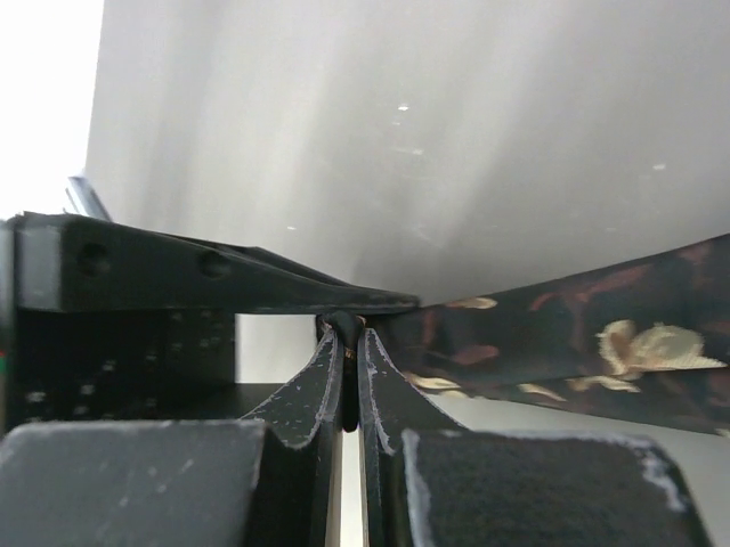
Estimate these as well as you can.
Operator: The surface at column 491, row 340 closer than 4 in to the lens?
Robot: No.
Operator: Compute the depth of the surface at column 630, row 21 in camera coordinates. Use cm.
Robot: 12.9 cm.
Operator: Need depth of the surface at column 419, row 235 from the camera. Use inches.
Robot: 7.3 in.
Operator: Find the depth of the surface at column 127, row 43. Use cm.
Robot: 42.4 cm.
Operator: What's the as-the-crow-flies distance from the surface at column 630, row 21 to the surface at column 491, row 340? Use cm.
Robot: 10.4 cm.
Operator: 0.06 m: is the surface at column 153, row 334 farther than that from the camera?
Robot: Yes.
